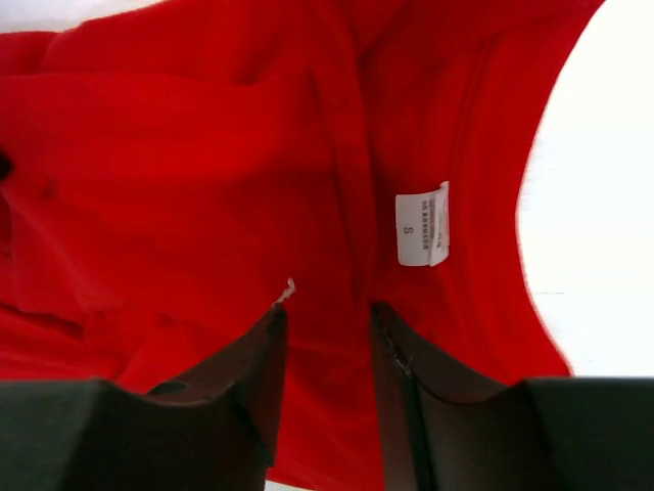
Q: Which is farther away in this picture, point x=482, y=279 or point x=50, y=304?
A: Point x=50, y=304.
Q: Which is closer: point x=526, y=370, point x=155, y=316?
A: Point x=526, y=370.
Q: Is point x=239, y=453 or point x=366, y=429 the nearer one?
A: Point x=239, y=453.
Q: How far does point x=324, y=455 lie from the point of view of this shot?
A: 19.4 centimetres.
